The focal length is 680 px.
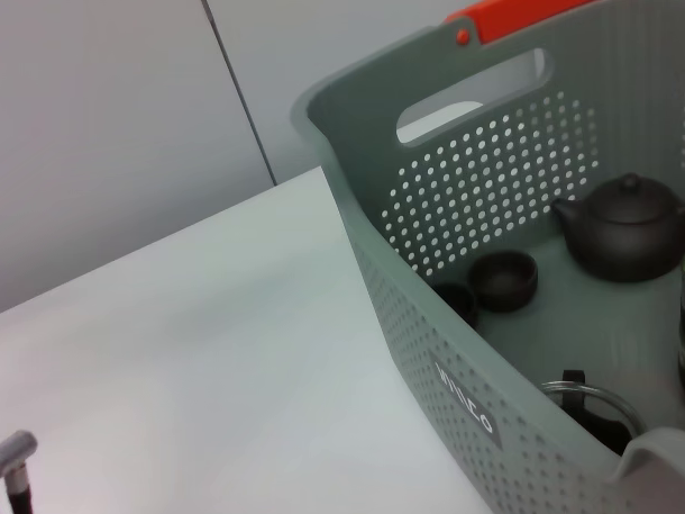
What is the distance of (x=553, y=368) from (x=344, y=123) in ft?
0.659

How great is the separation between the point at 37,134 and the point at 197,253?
0.183m

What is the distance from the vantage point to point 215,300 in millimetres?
582

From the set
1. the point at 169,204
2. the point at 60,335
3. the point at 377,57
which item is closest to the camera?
the point at 377,57

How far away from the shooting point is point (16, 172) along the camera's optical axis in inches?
25.85

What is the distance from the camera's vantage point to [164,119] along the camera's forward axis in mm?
686

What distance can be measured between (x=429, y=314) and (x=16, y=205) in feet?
1.770

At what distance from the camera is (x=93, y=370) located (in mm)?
552

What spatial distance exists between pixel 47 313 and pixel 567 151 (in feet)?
1.564

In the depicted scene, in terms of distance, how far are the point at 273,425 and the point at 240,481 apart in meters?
0.043

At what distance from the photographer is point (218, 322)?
558 mm

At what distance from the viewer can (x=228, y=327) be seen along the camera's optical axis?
0.547 m

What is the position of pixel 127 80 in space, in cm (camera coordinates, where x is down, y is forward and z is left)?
(-16.7, 65.5, 20.3)

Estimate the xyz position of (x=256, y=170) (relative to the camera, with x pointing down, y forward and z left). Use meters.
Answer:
(-0.095, 0.749, 0.094)

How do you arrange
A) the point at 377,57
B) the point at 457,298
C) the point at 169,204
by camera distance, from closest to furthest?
the point at 377,57
the point at 457,298
the point at 169,204

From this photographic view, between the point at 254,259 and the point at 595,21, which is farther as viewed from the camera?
the point at 254,259

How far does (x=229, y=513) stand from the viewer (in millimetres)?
406

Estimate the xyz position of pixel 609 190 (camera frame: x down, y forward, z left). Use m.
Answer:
(-0.045, 0.463, -0.181)

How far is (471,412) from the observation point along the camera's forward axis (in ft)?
0.972

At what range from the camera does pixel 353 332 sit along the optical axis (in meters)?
0.502

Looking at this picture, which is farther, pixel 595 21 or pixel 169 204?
pixel 169 204

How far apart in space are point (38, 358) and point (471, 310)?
1.214 feet

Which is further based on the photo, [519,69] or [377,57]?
[519,69]
